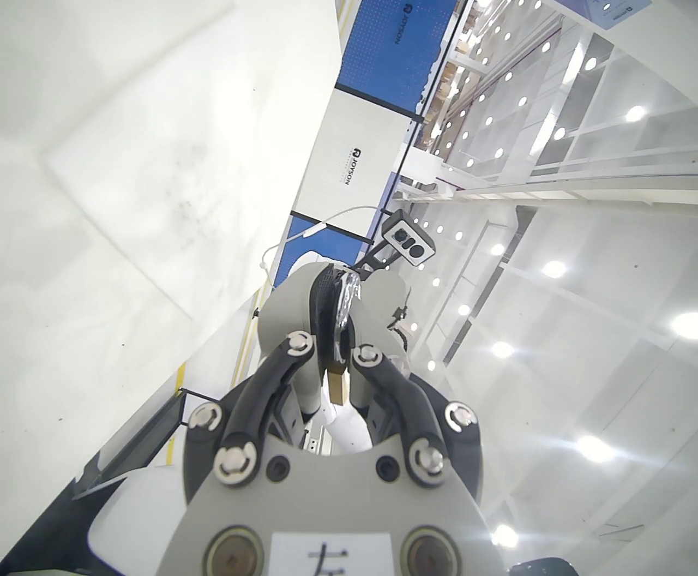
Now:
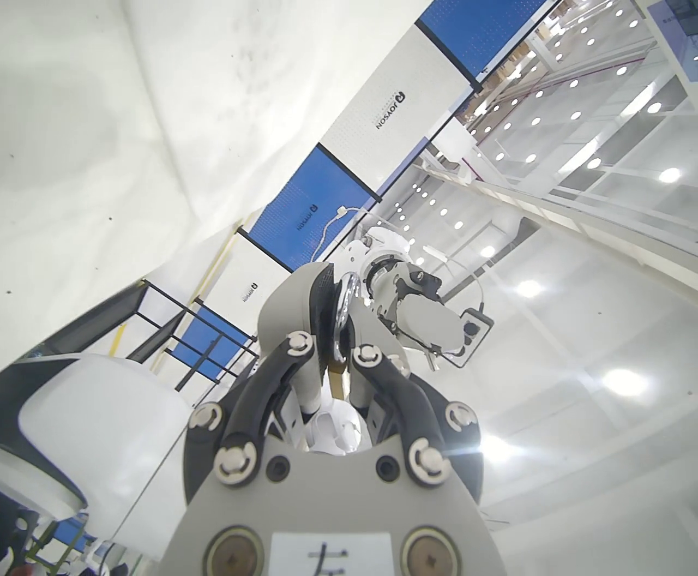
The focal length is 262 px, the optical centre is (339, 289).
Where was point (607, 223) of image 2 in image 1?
[599, 180]
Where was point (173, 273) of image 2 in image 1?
[206, 373]
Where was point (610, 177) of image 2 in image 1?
[580, 139]
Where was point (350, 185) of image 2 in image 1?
[341, 239]
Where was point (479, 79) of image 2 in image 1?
[417, 111]
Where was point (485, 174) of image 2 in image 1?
[463, 183]
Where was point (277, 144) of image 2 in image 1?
[245, 240]
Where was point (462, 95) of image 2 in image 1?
[410, 128]
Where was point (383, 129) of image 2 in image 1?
[352, 182]
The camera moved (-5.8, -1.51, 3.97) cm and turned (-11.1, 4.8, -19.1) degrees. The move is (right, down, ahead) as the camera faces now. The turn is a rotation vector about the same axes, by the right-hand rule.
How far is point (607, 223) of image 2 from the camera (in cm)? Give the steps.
In image 1: (599, 180)
Lens distortion: too large to triangulate
Depth by eye ≈ 656.7 cm
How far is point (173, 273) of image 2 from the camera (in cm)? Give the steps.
In image 1: (206, 373)
Lens distortion: small
With the camera's turn undone = (206, 373) rotated by (11.1, -4.8, 19.1) degrees = (169, 271)
Disparity in x = 169 − 173 = -4 px, too small to triangulate
Depth by eye ≈ 293.4 cm
